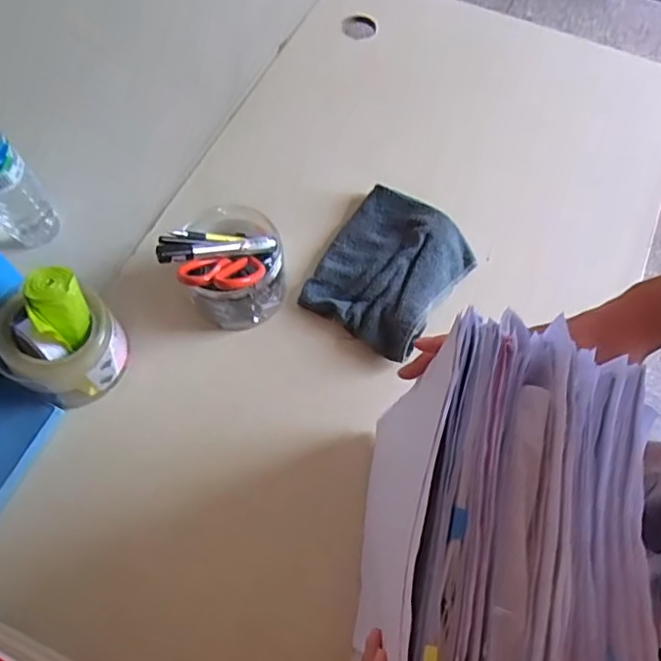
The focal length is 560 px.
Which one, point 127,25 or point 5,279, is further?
point 127,25

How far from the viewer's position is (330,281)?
0.670 m

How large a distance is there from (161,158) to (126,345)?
0.726 meters

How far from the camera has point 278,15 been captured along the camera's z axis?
105.3 cm

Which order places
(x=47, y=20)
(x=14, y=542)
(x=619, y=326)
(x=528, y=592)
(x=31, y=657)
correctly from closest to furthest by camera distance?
(x=528, y=592)
(x=619, y=326)
(x=31, y=657)
(x=14, y=542)
(x=47, y=20)

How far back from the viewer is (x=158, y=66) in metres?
1.127

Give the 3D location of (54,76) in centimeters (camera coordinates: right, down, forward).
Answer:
(-53.9, -49.7, 110.0)

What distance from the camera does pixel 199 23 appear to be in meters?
1.081

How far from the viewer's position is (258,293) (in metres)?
0.640

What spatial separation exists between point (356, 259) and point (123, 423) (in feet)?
1.067

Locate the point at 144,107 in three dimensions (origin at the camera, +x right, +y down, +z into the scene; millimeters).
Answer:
(-388, -466, 1172)

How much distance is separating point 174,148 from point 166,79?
0.141 meters

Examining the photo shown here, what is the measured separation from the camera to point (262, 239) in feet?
2.122

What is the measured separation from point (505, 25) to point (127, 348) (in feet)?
2.626

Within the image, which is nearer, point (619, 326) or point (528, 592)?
point (528, 592)

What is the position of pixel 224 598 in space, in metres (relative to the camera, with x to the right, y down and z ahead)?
(-0.103, 0.261, 0.543)

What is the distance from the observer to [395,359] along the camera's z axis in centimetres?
63.1

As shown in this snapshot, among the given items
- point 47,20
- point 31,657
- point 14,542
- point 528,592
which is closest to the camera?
point 528,592

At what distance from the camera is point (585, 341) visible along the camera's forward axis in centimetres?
41.9

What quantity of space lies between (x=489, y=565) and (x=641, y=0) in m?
2.747

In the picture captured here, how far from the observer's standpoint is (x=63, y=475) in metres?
0.580

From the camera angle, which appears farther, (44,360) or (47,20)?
(47,20)

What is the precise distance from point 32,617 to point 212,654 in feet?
0.567
